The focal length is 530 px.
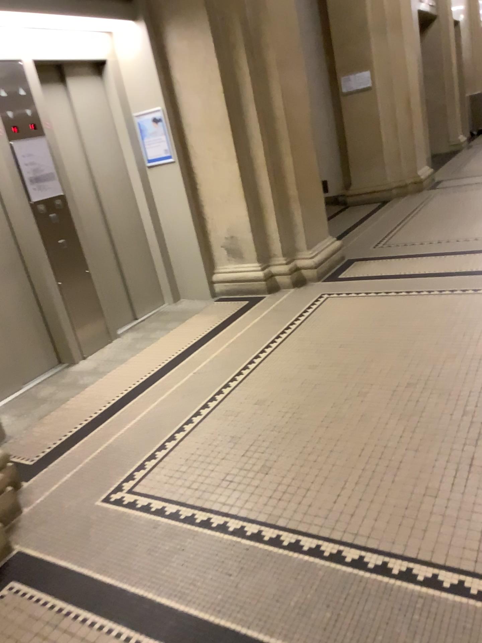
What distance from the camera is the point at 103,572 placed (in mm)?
1957

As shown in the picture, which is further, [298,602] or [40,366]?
[40,366]

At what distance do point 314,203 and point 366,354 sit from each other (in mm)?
2175

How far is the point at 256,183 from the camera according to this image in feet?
15.4

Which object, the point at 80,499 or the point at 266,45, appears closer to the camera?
the point at 80,499

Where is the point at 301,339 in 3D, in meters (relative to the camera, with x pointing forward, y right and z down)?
(3.62, 0.42, 0.17)

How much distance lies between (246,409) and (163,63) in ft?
10.4

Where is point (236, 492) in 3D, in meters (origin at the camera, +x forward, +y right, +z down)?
(2.24, -0.02, 0.75)

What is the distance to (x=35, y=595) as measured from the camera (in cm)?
193

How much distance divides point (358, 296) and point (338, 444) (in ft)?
6.53

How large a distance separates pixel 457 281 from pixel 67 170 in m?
3.16

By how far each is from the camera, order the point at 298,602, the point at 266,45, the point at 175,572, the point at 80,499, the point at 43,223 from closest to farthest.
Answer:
1. the point at 298,602
2. the point at 175,572
3. the point at 80,499
4. the point at 43,223
5. the point at 266,45

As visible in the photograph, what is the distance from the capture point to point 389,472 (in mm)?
2146

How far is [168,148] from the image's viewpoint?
4660mm

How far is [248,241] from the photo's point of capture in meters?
4.80

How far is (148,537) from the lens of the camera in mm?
2090

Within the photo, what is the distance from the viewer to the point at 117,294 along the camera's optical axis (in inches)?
186

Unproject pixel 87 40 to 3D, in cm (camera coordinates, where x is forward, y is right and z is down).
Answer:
(424, -122, -220)

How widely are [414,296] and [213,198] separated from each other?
1.97 metres

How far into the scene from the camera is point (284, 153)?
4.62 m

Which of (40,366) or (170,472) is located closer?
(170,472)

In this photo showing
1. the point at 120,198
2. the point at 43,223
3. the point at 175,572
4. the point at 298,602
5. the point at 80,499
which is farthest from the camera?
the point at 120,198

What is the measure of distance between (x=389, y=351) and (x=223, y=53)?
2791mm
